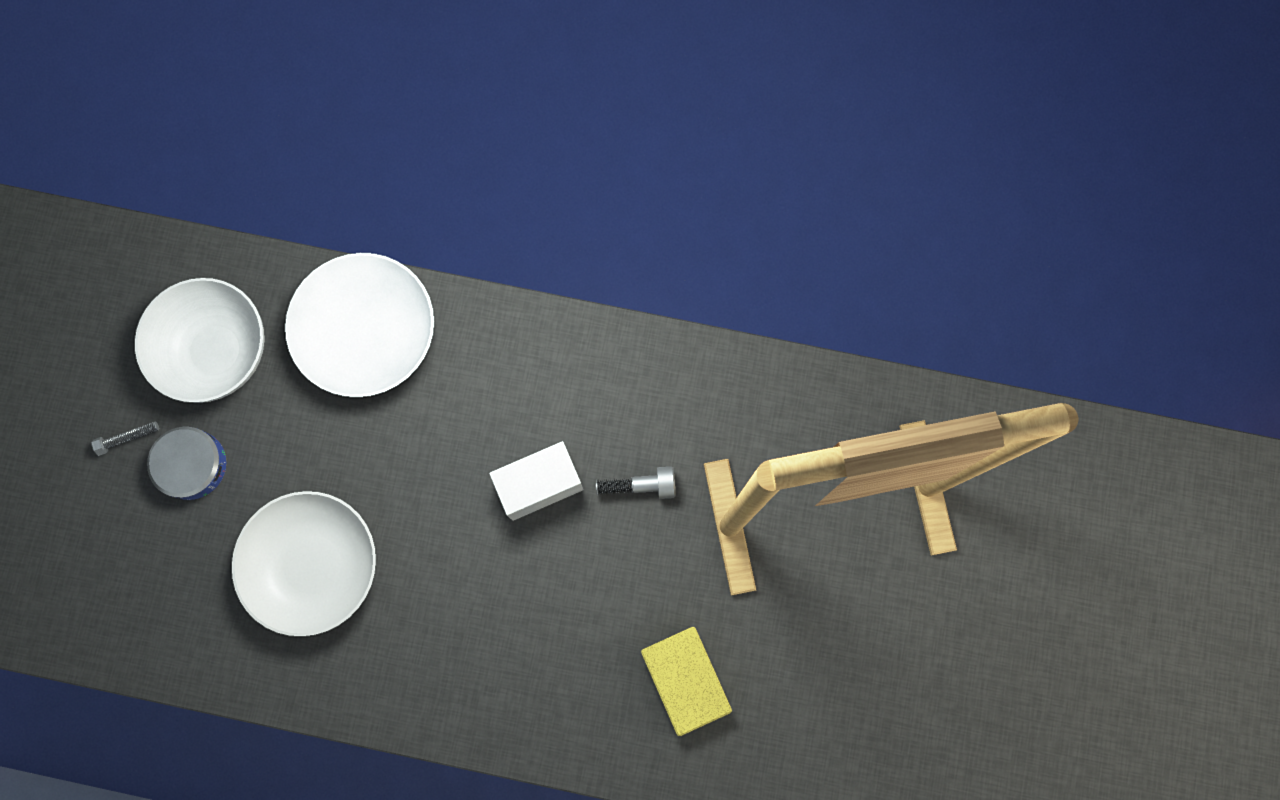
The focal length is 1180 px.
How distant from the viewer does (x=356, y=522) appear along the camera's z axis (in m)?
1.39

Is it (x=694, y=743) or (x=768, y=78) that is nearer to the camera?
(x=694, y=743)

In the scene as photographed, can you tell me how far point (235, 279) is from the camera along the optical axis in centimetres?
148.0

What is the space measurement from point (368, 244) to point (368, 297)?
0.78 metres

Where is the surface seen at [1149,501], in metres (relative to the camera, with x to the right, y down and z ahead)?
(0.615, 0.123, 1.425)

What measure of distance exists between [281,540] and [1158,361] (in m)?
1.59

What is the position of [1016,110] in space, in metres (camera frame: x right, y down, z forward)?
(0.723, -0.556, 2.268)

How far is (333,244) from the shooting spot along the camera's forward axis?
221.6 cm

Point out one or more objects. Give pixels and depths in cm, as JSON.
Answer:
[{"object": "box", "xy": [536, 481], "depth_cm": 136.3}, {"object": "bowl", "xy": [199, 340], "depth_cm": 146.1}]

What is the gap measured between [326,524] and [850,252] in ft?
3.90

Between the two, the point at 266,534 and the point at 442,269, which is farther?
the point at 442,269

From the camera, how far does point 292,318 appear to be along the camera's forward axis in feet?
4.67

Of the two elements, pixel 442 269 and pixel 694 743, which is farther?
pixel 442 269

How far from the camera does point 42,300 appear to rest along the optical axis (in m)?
1.48

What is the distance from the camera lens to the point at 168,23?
2.30 meters

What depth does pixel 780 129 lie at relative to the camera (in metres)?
2.26

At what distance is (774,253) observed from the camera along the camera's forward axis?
2.21m

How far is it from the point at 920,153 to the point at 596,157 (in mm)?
618
